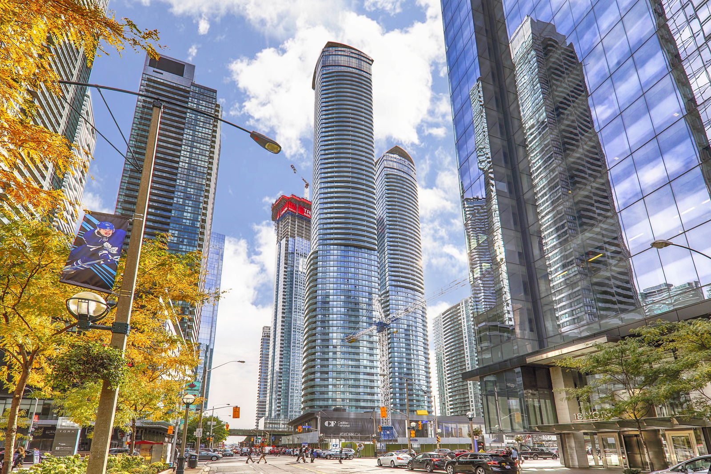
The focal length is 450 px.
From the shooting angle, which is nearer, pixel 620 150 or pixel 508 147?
pixel 620 150

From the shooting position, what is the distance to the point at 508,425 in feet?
124

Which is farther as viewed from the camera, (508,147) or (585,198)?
(508,147)

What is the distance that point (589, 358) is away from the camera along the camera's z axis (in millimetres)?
24031

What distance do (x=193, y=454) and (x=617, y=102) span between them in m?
47.5

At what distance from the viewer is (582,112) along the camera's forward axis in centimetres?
3766

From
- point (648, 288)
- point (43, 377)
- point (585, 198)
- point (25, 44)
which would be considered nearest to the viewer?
point (25, 44)

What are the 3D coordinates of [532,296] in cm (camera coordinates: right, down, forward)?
(1611, 544, 4059)

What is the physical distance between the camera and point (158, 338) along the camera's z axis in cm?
2403

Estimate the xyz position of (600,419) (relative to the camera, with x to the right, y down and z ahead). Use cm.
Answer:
(1610, 1202, 2931)

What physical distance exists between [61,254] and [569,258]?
35.1 metres

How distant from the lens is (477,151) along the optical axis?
4734 centimetres

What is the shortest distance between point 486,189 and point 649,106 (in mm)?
16364

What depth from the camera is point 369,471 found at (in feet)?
111

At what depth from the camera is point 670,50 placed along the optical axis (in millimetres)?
29891

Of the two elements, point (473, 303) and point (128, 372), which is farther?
point (473, 303)

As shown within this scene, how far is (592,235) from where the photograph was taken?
3472 centimetres

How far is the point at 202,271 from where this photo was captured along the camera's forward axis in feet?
79.5

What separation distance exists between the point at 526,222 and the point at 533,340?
1126 centimetres

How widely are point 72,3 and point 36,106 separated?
223 cm

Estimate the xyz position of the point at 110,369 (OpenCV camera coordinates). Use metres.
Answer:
(-5.08, 2.75, 9.24)

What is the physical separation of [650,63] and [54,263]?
36941 mm

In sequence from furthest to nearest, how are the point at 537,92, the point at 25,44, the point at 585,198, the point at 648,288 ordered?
the point at 537,92, the point at 585,198, the point at 648,288, the point at 25,44
